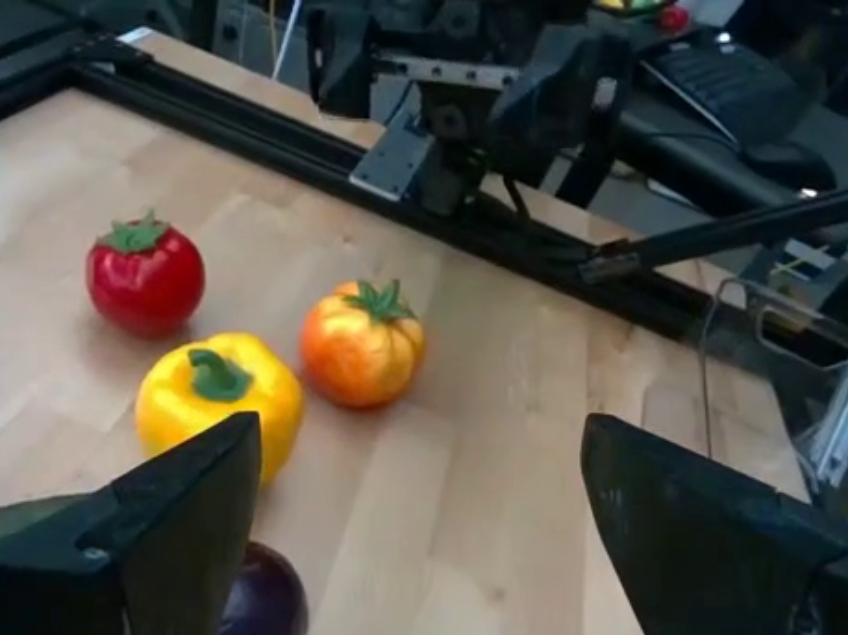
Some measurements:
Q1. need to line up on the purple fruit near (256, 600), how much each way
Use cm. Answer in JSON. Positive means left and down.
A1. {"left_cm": 5.4, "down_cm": 12.1}

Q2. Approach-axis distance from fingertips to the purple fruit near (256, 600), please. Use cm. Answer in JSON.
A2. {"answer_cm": 8.9}

